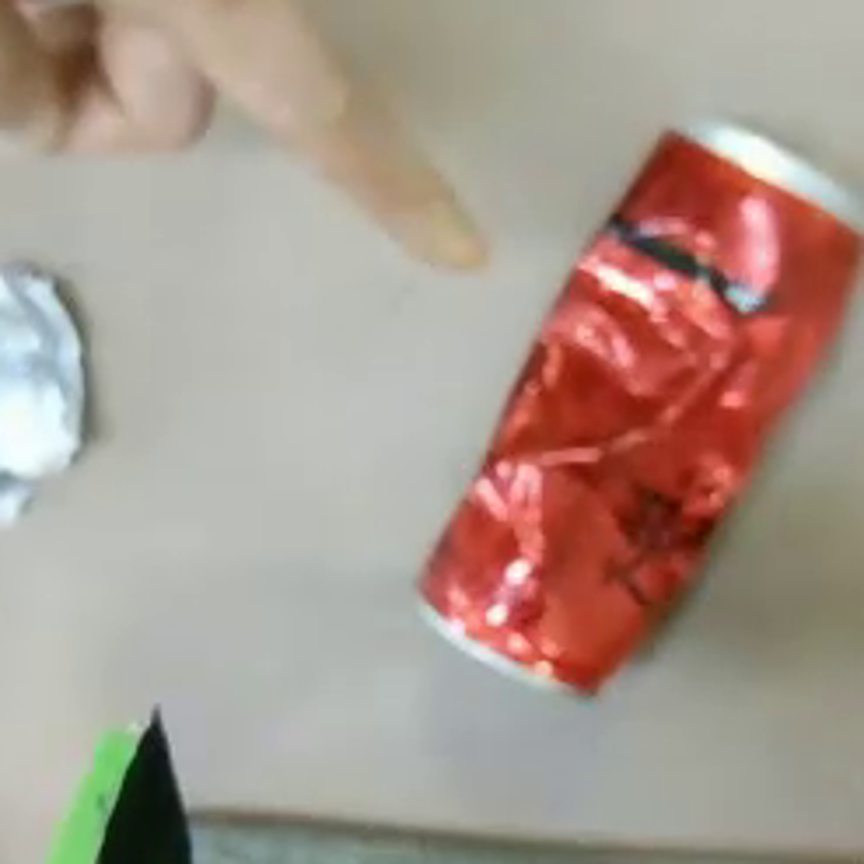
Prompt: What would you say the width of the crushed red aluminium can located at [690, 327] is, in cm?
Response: 6 cm.

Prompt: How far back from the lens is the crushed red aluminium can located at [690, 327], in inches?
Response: 10 in.

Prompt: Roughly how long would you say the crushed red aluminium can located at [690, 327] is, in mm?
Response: 124 mm.

